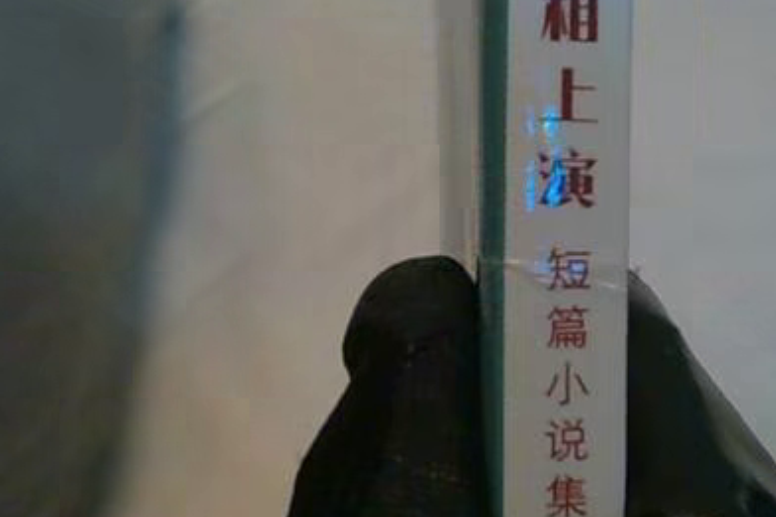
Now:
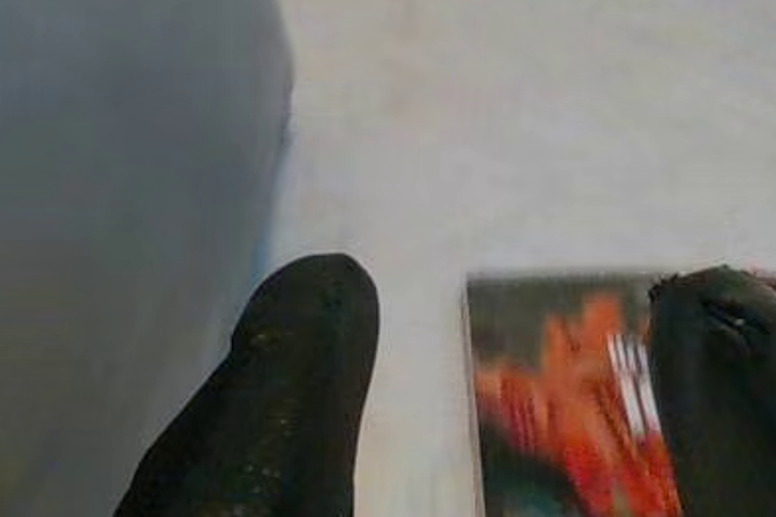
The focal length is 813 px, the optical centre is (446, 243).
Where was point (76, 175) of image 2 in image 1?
out of view
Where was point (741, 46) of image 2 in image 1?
out of view
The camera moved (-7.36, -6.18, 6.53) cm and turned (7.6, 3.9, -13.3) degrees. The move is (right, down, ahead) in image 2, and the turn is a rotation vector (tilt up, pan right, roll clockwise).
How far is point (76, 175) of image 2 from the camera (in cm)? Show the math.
Same point in image 1: out of view, so can't triangulate
Depth ≈ 18.2 cm
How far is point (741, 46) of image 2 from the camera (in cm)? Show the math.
Same point in image 1: out of view, so can't triangulate
Depth ≈ 58.3 cm
